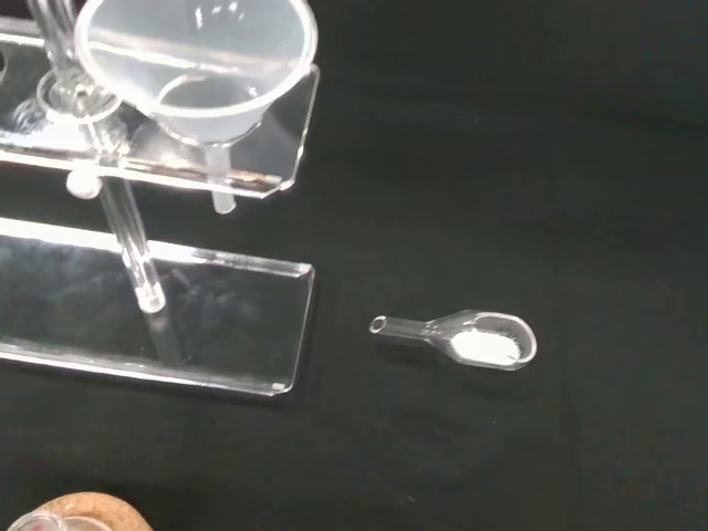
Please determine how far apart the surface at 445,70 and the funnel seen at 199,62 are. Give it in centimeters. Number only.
35.0
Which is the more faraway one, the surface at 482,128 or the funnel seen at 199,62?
surface at 482,128
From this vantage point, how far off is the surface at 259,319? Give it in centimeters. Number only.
44.2
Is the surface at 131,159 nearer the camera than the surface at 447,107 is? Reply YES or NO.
YES
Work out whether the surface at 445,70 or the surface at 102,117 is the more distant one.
surface at 445,70
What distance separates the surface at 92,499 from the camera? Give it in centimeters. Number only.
34.6
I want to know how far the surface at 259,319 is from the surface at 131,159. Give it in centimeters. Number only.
18.5
